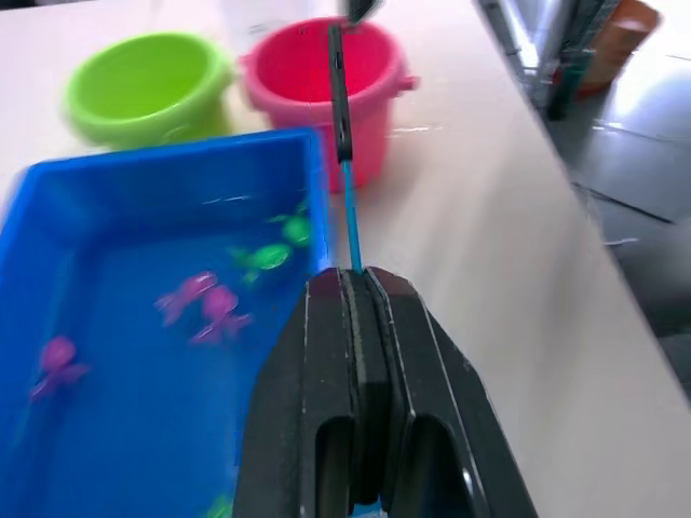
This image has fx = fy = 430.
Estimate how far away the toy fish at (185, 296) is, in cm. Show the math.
True size ≈ 4.2 cm
Edge pixels: (163, 312), (215, 276)
Apparent size = sqrt((215 - 163)^2 + (312 - 276)^2) = 63 px
Distance from the camera = focal length * true size / apparent size = 430 * 4.2 / 63 = 28.7 cm
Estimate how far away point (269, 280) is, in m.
0.288
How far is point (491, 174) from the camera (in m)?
0.367
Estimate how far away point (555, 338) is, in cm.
27.5
